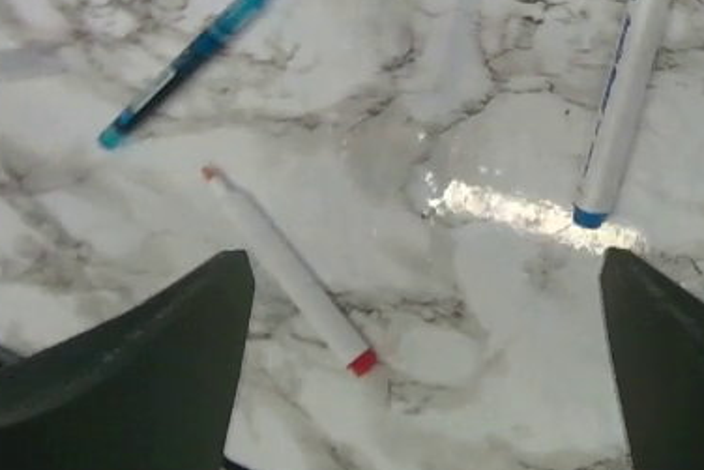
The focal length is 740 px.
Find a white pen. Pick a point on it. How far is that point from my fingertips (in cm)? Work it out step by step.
Where the fingertips would meet: at (426, 270), depth ~ 14.9 cm
White pen: at (270, 248), depth ~ 31.6 cm
Forward = object depth - fingertip depth = 31.6 - 14.9 = 16.7 cm
Right of the fingertips ~ -7.4 cm
Down from the fingertips ~ 1.3 cm
Straight-line distance = sqrt(forward**2 + right**2 + down**2) = sqrt(16.7**2 + (-7.4)**2 + 1.3**2) = 18.3 cm
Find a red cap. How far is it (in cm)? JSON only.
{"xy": [366, 360], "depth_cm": 30.4}
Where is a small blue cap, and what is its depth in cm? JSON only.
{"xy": [590, 220], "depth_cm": 25.1}
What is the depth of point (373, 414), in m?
0.31
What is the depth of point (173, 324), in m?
0.11
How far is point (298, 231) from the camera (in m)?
0.31
